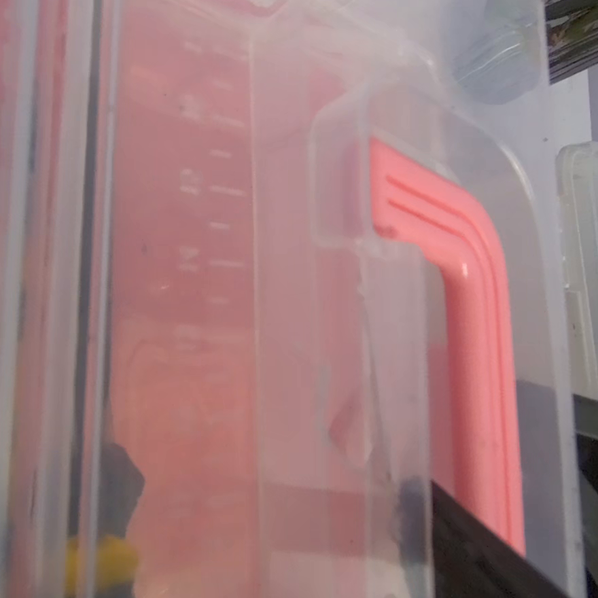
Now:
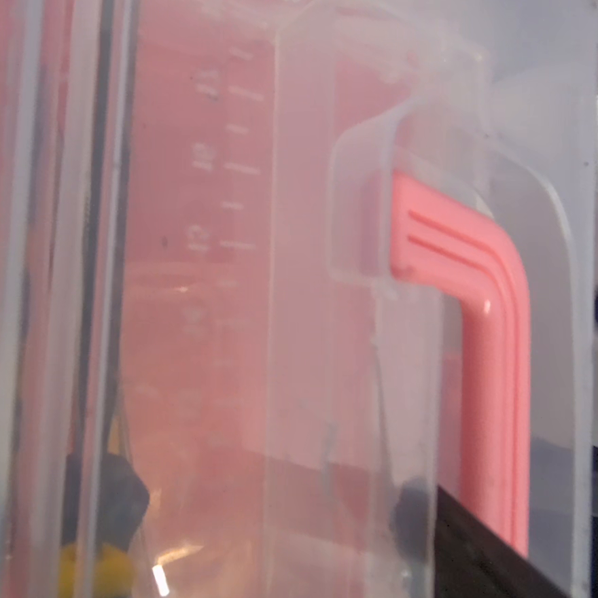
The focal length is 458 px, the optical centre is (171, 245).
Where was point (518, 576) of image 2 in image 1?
on the gripper
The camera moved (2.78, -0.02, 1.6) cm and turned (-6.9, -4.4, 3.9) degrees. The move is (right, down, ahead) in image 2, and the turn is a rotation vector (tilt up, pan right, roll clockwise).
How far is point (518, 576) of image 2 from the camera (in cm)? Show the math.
In image 1: it moves with the camera, so can't triangulate
Depth ≈ 6.9 cm
